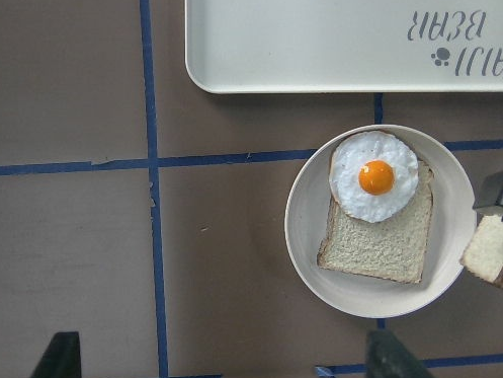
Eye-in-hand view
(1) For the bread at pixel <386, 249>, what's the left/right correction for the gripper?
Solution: 19.9 cm to the right or so.
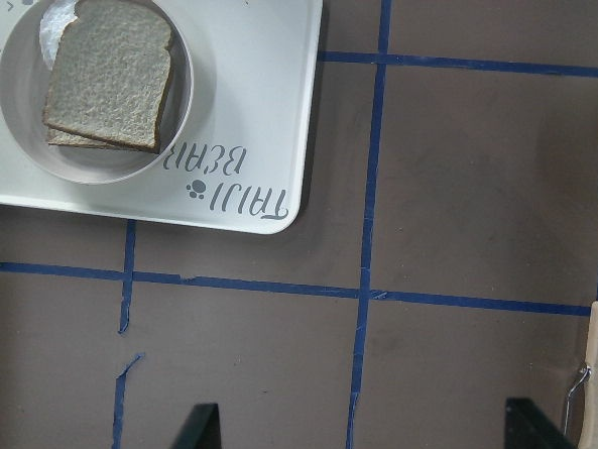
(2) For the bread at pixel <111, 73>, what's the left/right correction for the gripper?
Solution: 21.7 cm to the left or so.
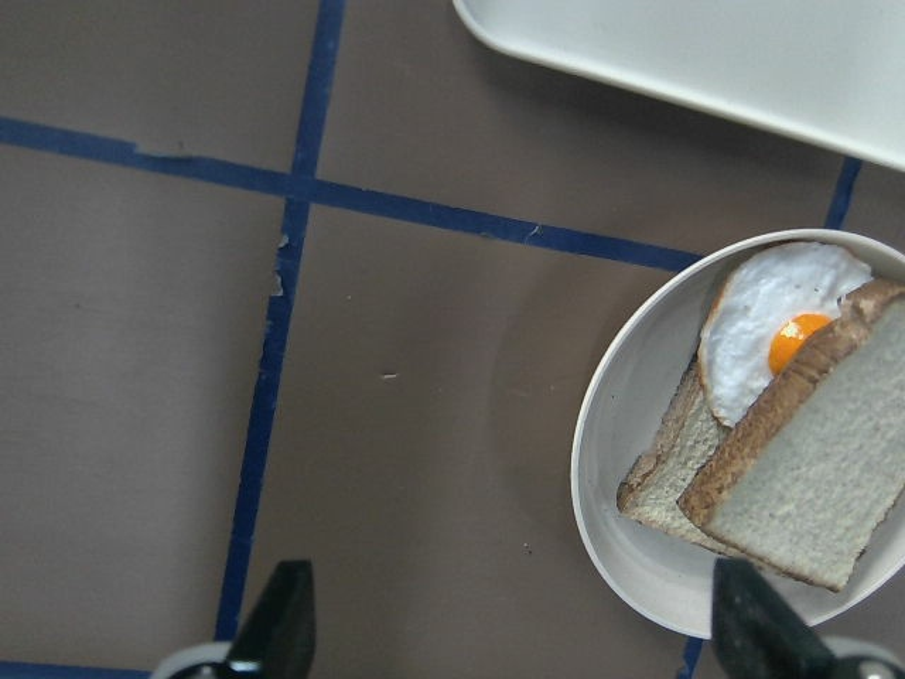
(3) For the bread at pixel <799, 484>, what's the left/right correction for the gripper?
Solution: 13.4 cm to the right or so.
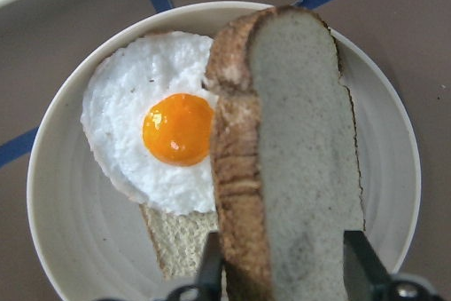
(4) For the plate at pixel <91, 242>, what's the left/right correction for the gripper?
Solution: 10.0 cm to the left or so.
